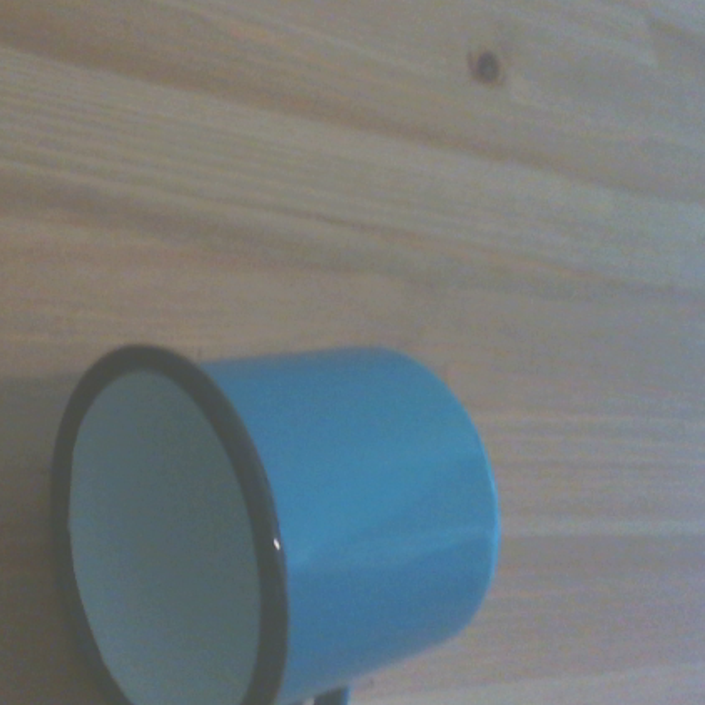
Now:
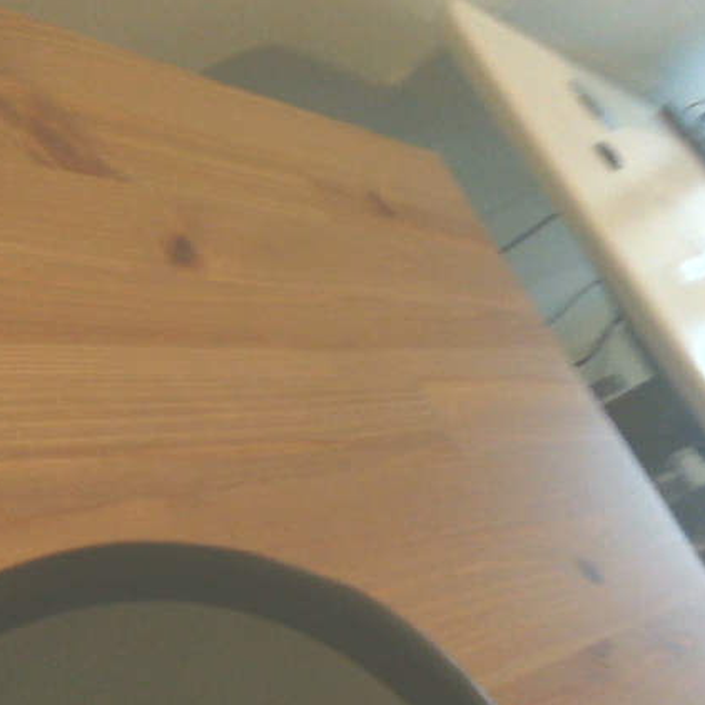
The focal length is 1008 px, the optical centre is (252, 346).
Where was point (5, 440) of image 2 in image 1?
[283, 197]
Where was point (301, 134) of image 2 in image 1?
out of view
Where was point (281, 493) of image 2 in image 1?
[523, 306]
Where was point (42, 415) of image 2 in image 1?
[319, 184]
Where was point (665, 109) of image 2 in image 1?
out of view
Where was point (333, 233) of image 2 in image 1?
[656, 79]
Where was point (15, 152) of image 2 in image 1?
out of view
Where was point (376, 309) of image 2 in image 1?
[682, 164]
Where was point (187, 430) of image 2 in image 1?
[447, 229]
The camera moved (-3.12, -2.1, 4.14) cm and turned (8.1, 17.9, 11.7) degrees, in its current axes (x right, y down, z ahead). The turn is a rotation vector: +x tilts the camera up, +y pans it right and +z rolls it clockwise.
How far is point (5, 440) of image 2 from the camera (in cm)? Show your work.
Match in image 1: (283, 197)
Lens distortion: small
Without the rotation = (283, 197) rotated by (-8.1, -17.9, -11.7) degrees = (-54, 367)
Shift in y = 367 − 440 = -73 px
Pixels from centre = 367 − 346 = 21 px
Depth = (focal length × move down − pixels from centre × move ahead) ÷ shift = (1008 × (-2.1) − 21 × 4.14) ÷ (-73) = (-2116.8 − 86.94) ÷ (-73) = -2203.74 ÷ (-73) = 30.2 cm
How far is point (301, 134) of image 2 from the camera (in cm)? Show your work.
Match in image 1: out of view, so can't triangulate
Depth by eye ≈ 56.6 cm
